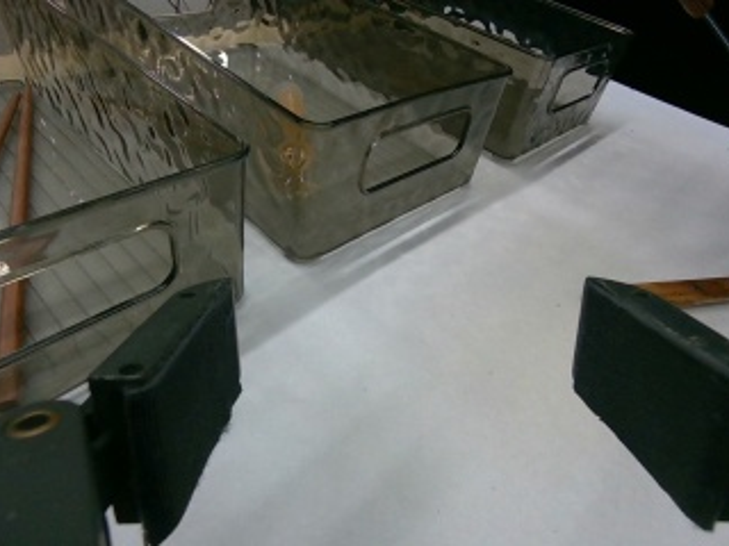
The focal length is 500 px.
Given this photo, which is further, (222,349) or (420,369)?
(420,369)

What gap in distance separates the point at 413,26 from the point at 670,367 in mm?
301

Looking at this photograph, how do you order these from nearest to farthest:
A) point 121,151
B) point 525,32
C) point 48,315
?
1. point 48,315
2. point 121,151
3. point 525,32

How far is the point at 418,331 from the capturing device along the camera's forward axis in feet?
0.748

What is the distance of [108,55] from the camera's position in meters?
0.226

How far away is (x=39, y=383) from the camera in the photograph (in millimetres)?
164

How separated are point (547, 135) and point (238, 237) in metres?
0.284

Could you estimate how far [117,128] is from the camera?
0.833 feet

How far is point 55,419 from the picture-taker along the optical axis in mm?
64

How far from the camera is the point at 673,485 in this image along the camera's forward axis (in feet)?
0.244

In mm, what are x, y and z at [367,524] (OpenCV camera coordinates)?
(1, 83, 162)

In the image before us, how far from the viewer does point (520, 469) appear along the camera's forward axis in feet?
0.607

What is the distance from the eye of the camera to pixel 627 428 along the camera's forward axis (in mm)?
84

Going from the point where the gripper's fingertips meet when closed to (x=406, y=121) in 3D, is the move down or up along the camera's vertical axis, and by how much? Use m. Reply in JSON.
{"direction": "up", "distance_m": 0.080}

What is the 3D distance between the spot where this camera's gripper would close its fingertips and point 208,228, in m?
0.097

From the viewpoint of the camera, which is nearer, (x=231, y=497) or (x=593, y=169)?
(x=231, y=497)

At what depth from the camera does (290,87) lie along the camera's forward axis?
0.391m

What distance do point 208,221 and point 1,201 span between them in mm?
141

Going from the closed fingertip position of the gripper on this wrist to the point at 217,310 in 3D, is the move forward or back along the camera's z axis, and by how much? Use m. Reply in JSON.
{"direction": "back", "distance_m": 0.024}

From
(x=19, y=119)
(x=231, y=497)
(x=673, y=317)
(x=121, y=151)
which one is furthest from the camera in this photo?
(x=19, y=119)

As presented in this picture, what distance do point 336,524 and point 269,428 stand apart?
0.136 ft

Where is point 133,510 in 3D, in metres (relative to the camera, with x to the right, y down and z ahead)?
(-0.033, 0.034, 0.070)

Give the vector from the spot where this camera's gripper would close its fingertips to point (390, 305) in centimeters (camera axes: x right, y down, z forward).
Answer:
(0.2, 0.8, 12.4)

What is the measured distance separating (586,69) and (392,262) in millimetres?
231

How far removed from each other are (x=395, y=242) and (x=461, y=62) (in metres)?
0.123

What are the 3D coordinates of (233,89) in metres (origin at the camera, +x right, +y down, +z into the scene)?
(-0.059, -0.082, 0.222)

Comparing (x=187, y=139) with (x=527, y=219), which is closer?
(x=187, y=139)
